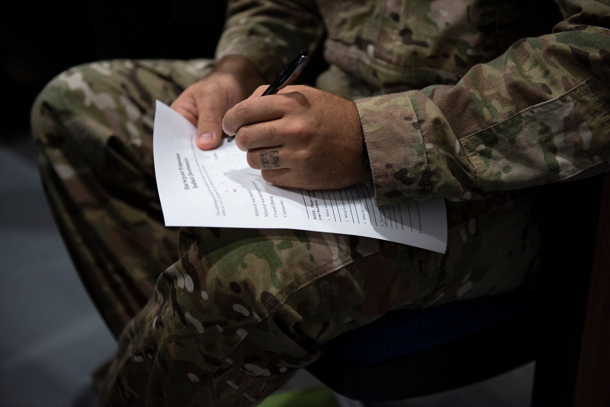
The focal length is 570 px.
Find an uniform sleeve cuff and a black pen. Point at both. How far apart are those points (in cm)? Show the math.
Uniform sleeve cuff: pixel (394, 149), depth ≈ 49.1 cm
Black pen: pixel (285, 76), depth ≈ 51.8 cm
Difference across the image ≈ 11.7 cm
Depth difference = 51.8 - 49.1 = 2.7 cm
Total distance = sqrt(difference across the image^2 + depth difference^2) = sqrt(11.7^2 + 2.7^2) = 12.0 cm
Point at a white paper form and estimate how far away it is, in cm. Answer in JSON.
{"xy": [267, 203], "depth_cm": 49.9}
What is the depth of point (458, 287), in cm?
56.2
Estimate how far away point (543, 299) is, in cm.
62.3
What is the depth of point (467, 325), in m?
0.589
